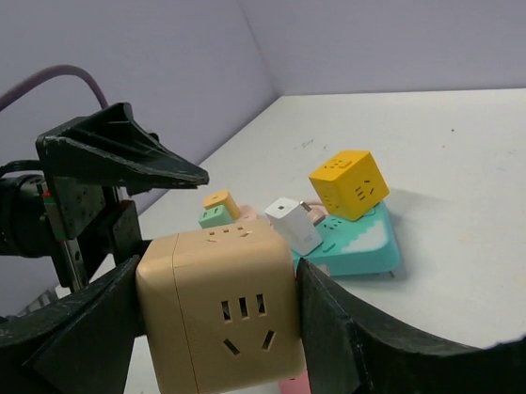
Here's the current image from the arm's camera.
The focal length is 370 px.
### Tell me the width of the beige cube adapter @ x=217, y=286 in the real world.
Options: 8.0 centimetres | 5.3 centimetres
5.3 centimetres

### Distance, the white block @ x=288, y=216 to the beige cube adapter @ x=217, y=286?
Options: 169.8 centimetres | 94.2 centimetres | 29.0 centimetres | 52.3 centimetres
29.0 centimetres

